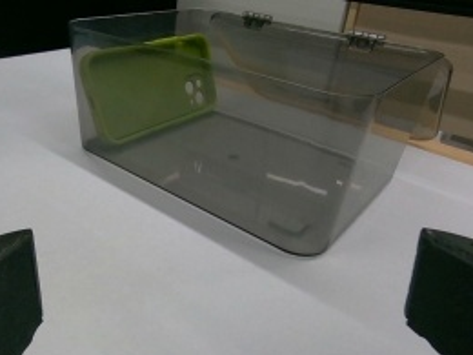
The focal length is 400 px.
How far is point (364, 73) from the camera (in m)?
0.322
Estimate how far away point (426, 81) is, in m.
0.258
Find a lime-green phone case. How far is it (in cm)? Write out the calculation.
Location: (148, 81)
Edge pixels: (141, 44), (156, 130)
Size in the image = √((156 − 141)² + (130 − 44)²) = 87 px
Actual size ≈ 5.4 cm
Distance = focal length × actual size ÷ size in the image = 400 × 5.4 ÷ 87 = 24.8 cm
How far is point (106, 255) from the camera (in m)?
0.228
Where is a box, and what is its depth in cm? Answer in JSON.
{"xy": [246, 108], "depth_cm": 21.4}
